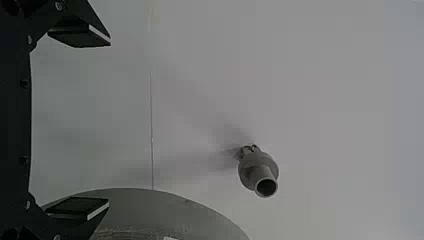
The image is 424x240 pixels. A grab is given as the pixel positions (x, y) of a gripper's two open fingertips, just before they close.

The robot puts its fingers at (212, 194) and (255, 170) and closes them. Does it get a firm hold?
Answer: No

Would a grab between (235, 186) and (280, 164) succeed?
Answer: Yes

